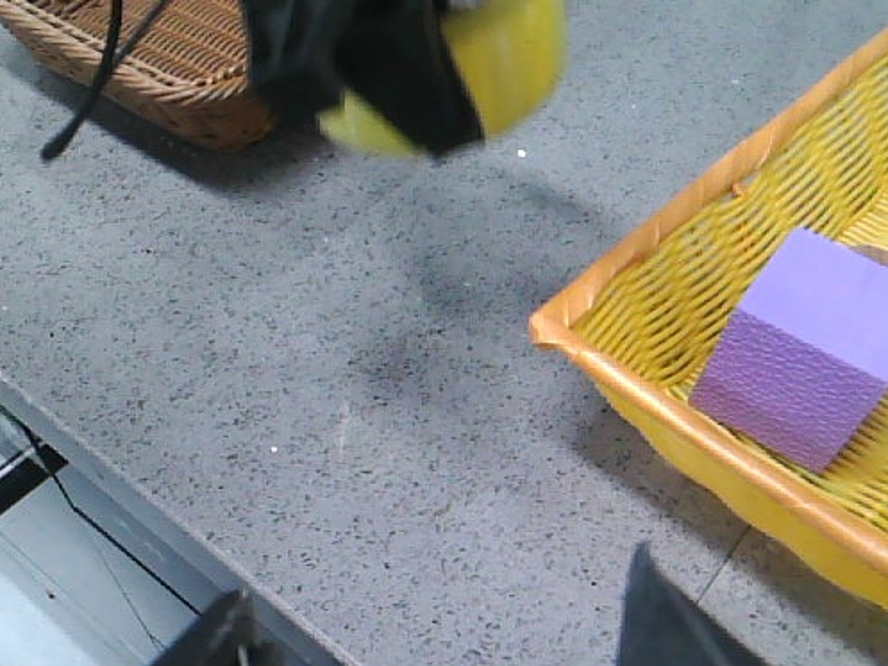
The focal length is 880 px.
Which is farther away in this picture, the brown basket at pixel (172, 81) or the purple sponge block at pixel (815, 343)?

brown basket

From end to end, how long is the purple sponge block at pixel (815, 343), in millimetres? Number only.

81

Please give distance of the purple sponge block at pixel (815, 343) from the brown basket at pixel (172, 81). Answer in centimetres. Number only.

32.3

